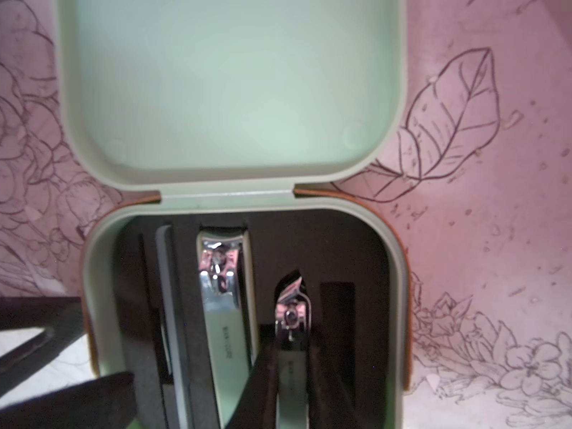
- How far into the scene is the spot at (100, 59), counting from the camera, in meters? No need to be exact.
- About 0.08 meters.
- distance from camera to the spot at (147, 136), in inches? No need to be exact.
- 3 inches.
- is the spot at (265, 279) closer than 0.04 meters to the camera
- no
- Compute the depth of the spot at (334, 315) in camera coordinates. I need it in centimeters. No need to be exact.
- Looks like 8 centimeters.
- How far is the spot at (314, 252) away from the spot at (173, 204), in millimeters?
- Close to 47 millimeters.
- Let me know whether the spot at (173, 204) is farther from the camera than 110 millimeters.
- no
